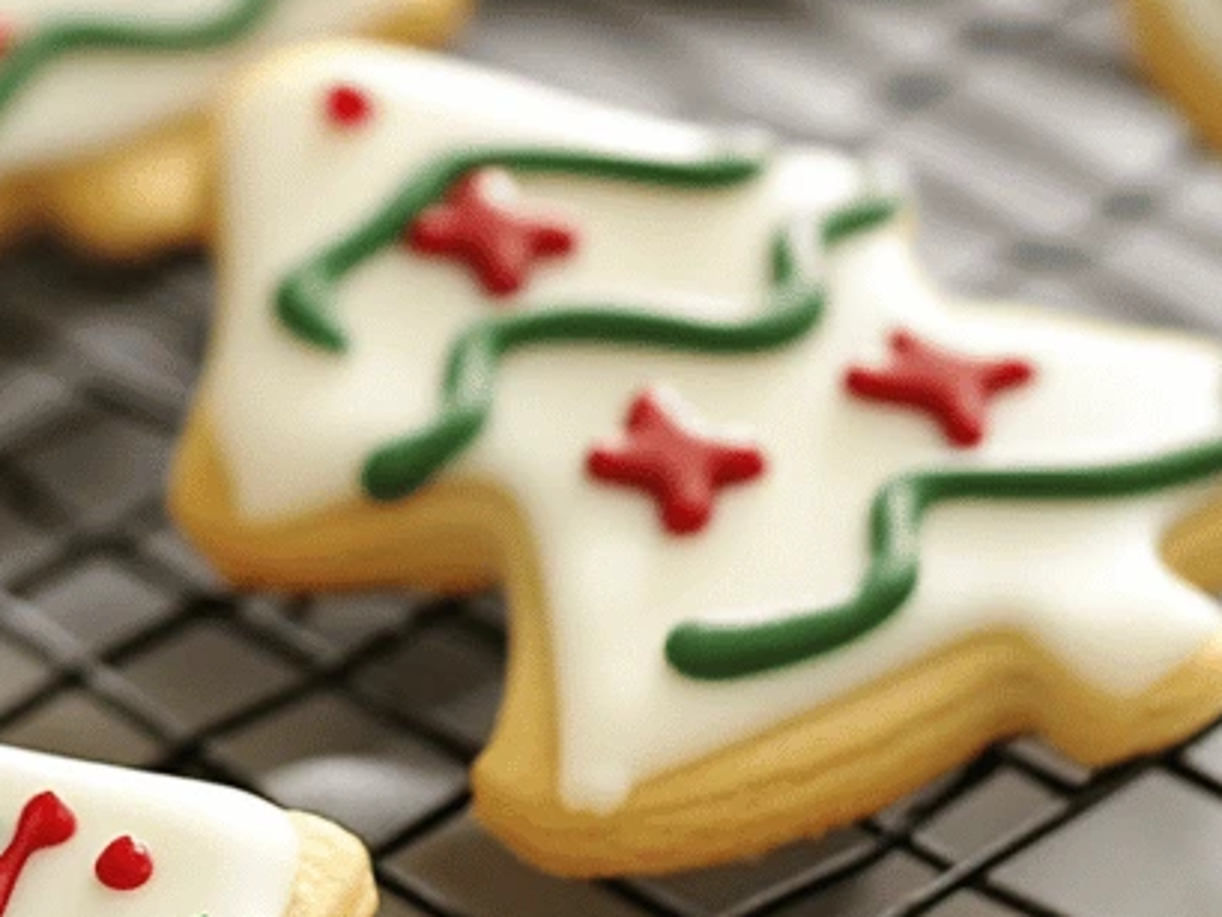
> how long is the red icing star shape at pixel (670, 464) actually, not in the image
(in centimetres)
1.1
